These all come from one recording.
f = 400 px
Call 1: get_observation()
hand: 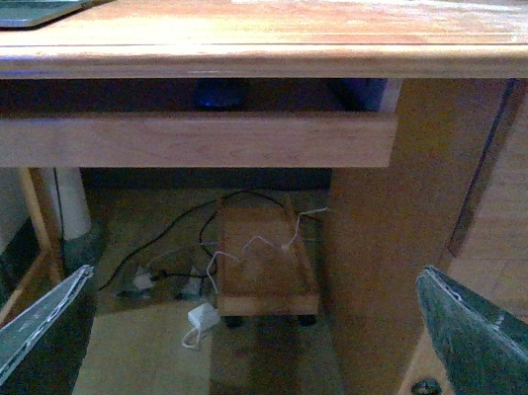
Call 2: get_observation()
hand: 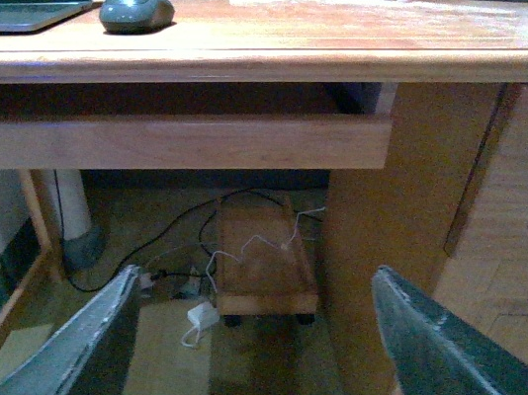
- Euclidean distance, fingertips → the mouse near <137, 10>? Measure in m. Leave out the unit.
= 0.354
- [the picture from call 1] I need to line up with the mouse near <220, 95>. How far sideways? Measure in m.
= 0.011 left
